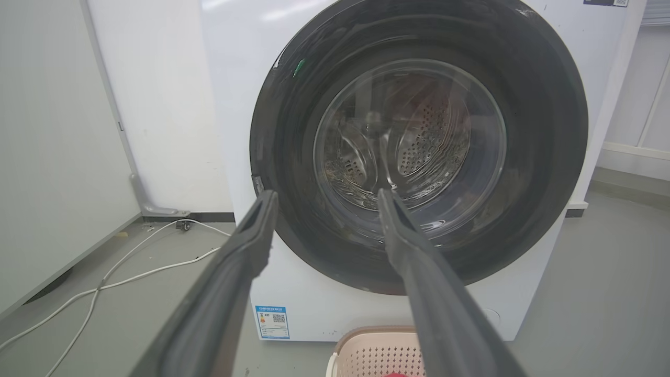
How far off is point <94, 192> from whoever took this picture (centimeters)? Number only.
93.1

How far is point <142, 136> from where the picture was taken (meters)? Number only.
1.049

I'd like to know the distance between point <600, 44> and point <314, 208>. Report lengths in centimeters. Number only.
49.2

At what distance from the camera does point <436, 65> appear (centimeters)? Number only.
35.7

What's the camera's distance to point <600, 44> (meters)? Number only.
0.343

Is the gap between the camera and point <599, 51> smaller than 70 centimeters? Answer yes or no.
yes

